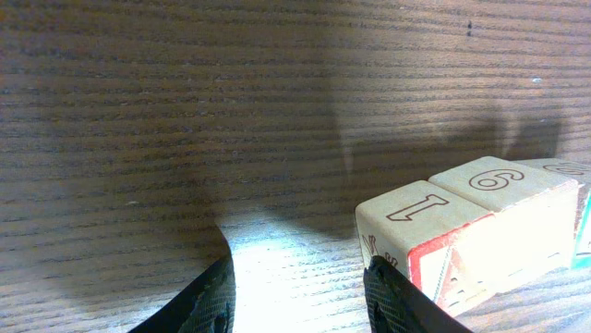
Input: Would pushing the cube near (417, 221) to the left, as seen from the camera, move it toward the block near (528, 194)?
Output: no
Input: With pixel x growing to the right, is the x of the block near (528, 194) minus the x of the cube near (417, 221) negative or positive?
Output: positive
